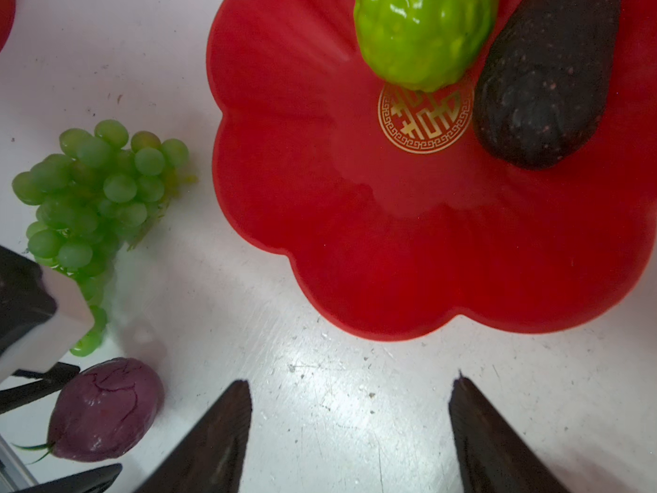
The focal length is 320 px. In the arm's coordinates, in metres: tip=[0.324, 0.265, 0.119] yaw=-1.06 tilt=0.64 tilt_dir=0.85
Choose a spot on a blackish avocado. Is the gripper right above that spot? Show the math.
Blackish avocado: at (543, 84)
Where the gripper would land: (384, 350)
Gap right in the picture ≈ 0.072 m
Gap up in the picture ≈ 0.111 m
Picture right, in the arm's axes = (cos(yaw), sin(yaw)) = (cos(-1.06), sin(-1.06)) = (0.489, -0.872)
Picture up, in the arm's axes = (-sin(yaw), cos(yaw)) = (0.872, 0.489)
Move = gap right × picture right + gap up × picture up = 0.072 × (0.489, -0.872) + 0.111 × (0.872, 0.489) = (0.132, -0.009) m
Target = tip + move = (0.324, 0.265) + (0.132, -0.009) = (0.456, 0.256) m
Length of the move = √(0.132² + (-0.009)²) = 0.132 m
Lined up (within 0.02 m)? 0.132 ≥ 0.02, so no
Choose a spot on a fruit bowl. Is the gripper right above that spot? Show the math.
Fruit bowl: at (420, 233)
Where the gripper would land: (384, 350)
Gap right in the picture ≈ 0.016 m
Gap up in the picture ≈ 0.054 m
Picture right, in the arm's axes = (cos(yaw), sin(yaw)) = (cos(-1.06), sin(-1.06)) = (0.489, -0.872)
Picture up, in the arm's axes = (-sin(yaw), cos(yaw)) = (0.872, 0.489)
Move = gap right × picture right + gap up × picture up = 0.016 × (0.489, -0.872) + 0.054 × (0.872, 0.489) = (0.055, 0.012) m
Target = tip + move = (0.324, 0.265) + (0.055, 0.012) = (0.379, 0.277) m
Length of the move = √(0.055² + 0.012²) = 0.056 m
Lined up (within 0.02 m)? 0.056 ≥ 0.02, so no
